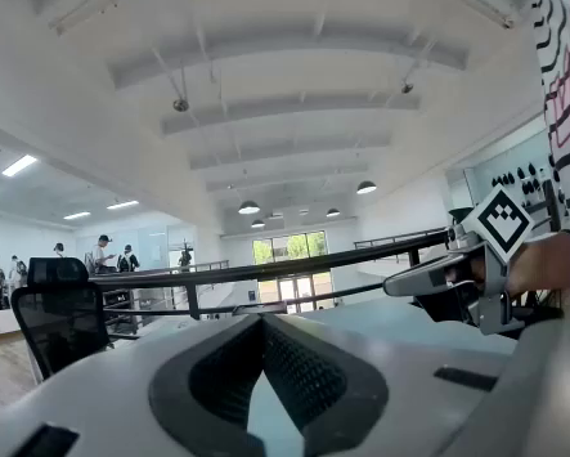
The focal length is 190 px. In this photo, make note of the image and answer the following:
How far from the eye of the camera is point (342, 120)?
13.817ft

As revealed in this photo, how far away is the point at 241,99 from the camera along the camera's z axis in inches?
125.55

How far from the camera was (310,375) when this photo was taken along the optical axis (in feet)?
0.233

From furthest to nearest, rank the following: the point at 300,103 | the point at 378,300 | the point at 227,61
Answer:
the point at 300,103, the point at 227,61, the point at 378,300

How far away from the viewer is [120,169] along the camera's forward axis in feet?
7.251

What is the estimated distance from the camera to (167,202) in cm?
367.6

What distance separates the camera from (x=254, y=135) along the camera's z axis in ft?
13.946

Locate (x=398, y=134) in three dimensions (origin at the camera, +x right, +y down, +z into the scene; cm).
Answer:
(331.3, -264.7, 495.0)

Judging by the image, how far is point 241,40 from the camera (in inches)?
74.14

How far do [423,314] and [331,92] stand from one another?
13.629 feet

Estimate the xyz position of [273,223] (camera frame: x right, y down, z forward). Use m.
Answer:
(-0.385, -0.171, 6.525)

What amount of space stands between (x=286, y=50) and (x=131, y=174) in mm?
2978

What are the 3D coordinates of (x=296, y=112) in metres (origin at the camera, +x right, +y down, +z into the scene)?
(0.278, -2.339, 3.592)

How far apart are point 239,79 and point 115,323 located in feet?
15.392

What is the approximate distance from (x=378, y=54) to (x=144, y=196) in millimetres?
4762

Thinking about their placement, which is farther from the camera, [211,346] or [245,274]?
[245,274]

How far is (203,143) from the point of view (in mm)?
4121

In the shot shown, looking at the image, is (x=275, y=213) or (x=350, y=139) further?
(x=275, y=213)

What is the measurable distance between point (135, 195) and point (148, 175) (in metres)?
0.531

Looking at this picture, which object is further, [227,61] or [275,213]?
[275,213]

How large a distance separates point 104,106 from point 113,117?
0.777 feet

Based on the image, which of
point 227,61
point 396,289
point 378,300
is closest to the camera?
point 396,289

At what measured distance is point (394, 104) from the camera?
379.0 cm
